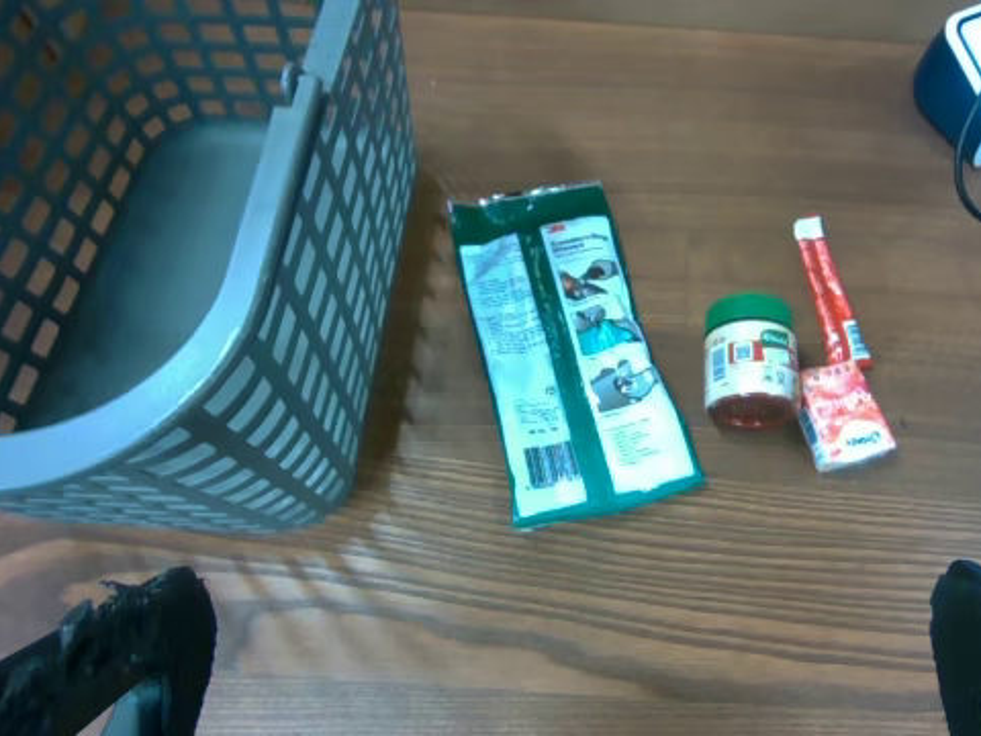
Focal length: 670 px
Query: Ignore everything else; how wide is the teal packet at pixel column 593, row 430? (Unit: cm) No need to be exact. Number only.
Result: 12
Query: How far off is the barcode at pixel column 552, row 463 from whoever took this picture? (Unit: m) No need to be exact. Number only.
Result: 0.47
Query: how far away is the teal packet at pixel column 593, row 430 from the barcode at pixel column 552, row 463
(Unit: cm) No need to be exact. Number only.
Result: 4
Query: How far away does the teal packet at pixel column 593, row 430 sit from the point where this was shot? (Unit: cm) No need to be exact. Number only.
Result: 49
